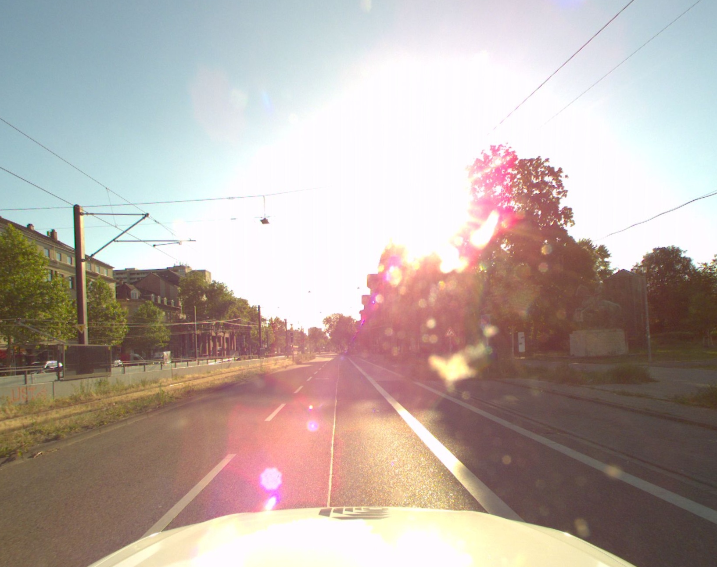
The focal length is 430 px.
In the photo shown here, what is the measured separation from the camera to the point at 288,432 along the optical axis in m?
7.51

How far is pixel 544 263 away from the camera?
3410 cm

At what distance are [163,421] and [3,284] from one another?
4331cm

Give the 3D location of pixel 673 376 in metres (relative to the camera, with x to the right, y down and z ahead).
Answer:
(10.41, 3.06, 14.06)

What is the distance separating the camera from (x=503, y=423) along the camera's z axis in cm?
824

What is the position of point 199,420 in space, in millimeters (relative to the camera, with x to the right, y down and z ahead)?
(-3507, 2969, 8957)

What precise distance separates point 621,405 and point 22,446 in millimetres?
11350

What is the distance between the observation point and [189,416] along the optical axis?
963 cm

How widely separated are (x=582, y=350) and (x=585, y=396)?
19545 mm

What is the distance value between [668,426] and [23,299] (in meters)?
47.8

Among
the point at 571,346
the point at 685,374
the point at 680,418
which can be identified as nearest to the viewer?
the point at 680,418

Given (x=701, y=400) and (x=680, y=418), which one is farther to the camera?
(x=701, y=400)

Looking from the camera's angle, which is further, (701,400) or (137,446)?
(701,400)

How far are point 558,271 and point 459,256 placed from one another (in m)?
9.47

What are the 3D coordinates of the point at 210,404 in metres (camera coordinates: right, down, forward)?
(-4.28, 3.43, 11.84)

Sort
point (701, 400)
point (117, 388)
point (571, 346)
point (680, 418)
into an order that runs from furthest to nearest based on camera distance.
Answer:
point (571, 346) → point (117, 388) → point (701, 400) → point (680, 418)

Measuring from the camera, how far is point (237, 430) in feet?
25.7

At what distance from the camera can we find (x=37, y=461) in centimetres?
566

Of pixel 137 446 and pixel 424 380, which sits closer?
pixel 137 446

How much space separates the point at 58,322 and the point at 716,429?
53.0 m

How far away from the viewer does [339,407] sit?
426 inches

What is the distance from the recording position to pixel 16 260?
129 ft

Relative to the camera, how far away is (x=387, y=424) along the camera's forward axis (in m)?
8.32
